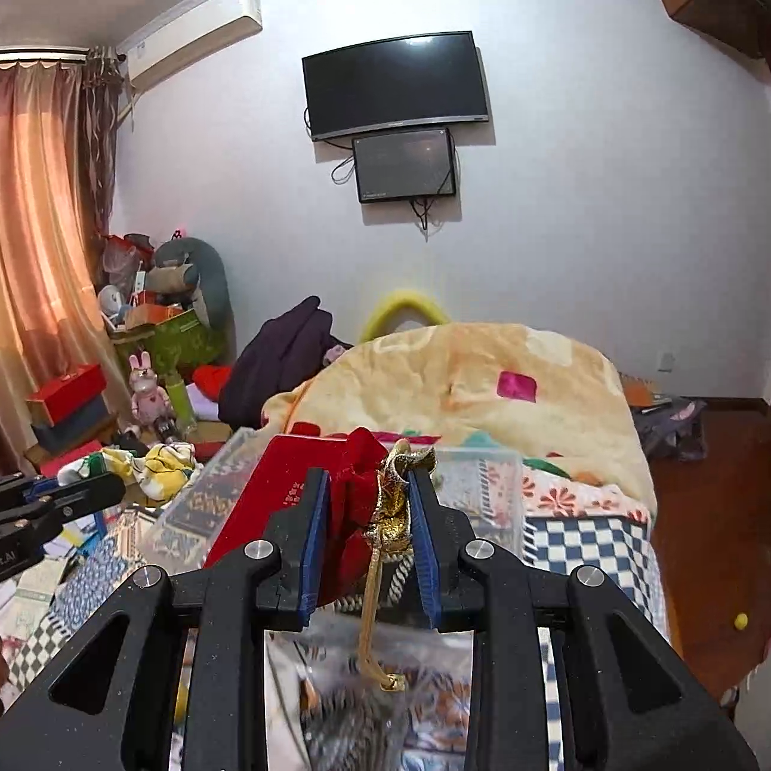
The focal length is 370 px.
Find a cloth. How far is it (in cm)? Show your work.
Position in the image: (289, 347)
Edge pixels: (219, 413), (329, 313)
Span in the image = √((329 - 219)² + (413 - 313)²) = 149 px
Physical span ≈ 42.9 cm
Depth = focal length · physical span / span in the image = 370 · 42.9 / 149 = 106.5 cm
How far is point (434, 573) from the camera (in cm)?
7.1
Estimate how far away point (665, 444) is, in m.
1.068
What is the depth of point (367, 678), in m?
0.190
